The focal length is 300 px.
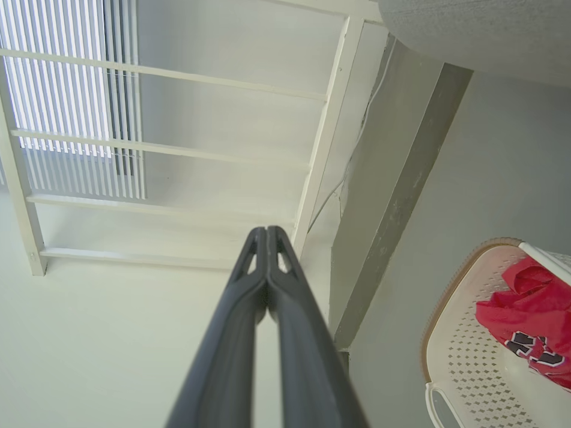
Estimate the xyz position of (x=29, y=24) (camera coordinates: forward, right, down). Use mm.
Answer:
(639, -623, -466)

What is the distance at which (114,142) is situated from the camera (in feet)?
2.62

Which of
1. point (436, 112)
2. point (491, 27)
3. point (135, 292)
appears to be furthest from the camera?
point (135, 292)

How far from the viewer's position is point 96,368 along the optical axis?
85.0cm

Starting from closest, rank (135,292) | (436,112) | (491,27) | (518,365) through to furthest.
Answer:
(491,27), (518,365), (436,112), (135,292)

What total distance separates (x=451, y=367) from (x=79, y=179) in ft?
3.45

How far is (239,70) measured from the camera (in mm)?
916

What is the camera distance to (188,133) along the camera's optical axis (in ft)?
3.23

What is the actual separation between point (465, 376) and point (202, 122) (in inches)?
37.00

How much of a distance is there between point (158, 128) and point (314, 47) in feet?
1.84

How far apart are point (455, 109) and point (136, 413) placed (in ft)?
3.90

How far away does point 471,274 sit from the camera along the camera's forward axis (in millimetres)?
437

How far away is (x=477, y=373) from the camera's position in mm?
491

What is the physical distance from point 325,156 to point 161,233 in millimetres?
615

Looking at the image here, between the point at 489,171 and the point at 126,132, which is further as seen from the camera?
the point at 126,132

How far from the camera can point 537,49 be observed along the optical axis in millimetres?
222

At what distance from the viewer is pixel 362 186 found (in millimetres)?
933

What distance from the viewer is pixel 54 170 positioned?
840 mm

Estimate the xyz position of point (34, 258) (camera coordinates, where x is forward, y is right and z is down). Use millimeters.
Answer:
(858, -799, 143)

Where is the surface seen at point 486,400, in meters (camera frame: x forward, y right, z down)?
(0.463, 0.303, 0.282)

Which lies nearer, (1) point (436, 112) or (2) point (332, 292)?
(1) point (436, 112)

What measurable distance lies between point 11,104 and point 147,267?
1.961ft

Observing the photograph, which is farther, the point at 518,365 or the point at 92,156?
the point at 92,156
